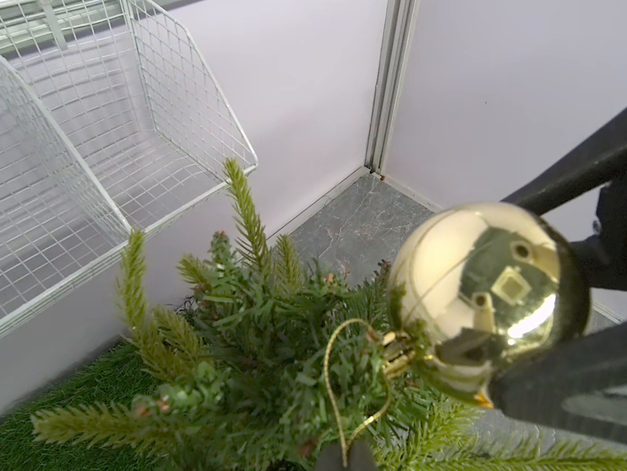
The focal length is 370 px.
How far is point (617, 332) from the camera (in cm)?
7.5
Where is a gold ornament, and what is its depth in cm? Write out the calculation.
Location: (487, 279)
Edge pixels: (428, 337), (558, 233)
Size in the image = √((558 - 428)² + (337 - 233)²) = 166 px
Actual size ≈ 4.4 cm
Depth = focal length × actual size / size in the image = 370 × 4.4 / 166 = 9.8 cm
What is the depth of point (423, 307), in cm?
9.4
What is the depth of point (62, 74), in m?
0.314
